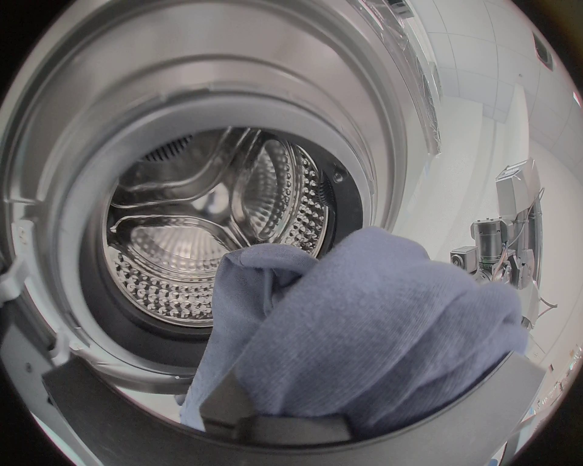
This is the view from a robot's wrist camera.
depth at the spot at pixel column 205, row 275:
15.7 in
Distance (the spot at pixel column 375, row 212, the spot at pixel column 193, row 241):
15.9 in
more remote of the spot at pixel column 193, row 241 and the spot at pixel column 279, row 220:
the spot at pixel column 279, row 220
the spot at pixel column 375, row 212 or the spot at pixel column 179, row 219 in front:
the spot at pixel column 375, row 212
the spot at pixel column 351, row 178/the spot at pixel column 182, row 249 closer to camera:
the spot at pixel column 351, row 178
